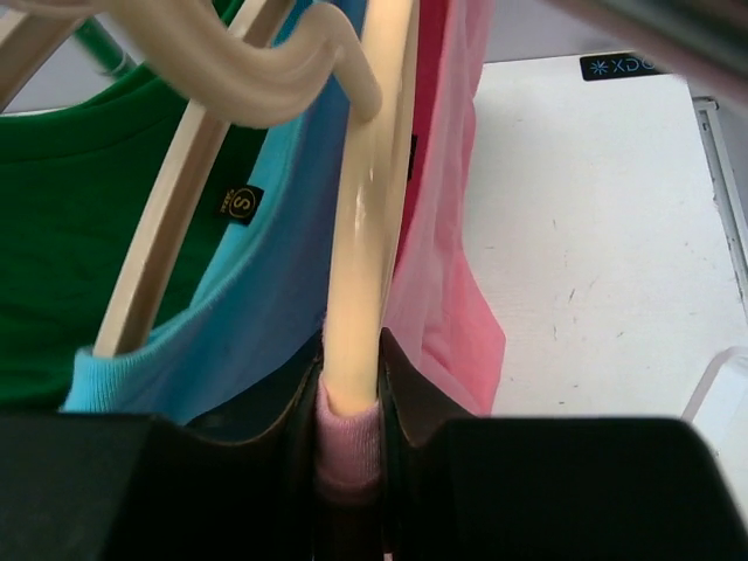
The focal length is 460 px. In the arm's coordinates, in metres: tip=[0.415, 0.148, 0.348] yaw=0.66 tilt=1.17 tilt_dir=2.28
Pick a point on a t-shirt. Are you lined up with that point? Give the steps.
T-shirt: pixel (78, 166)
Where the gripper would land if it went straight down: (354, 338)
Offset right in the image ≈ -0.121 m
Offset up in the image ≈ 0.075 m
Image right, in the arm's axes = (cos(yaw), sin(yaw)) = (cos(0.66), sin(0.66)) = (0.790, 0.613)
Image up, in the arm's axes = (-sin(yaw), cos(yaw)) = (-0.613, 0.790)
Move = offset right × image right + offset up × image up = -0.121 × (0.790, 0.613) + 0.075 × (-0.613, 0.790) = (-0.142, -0.015) m
New position = tip + move = (0.415, 0.148) + (-0.142, -0.015) = (0.273, 0.133) m
Distance to move = √((-0.142)² + (-0.015)²) = 0.143 m
Lined up (within 0.02 m)? 0.143 ≥ 0.02, so no
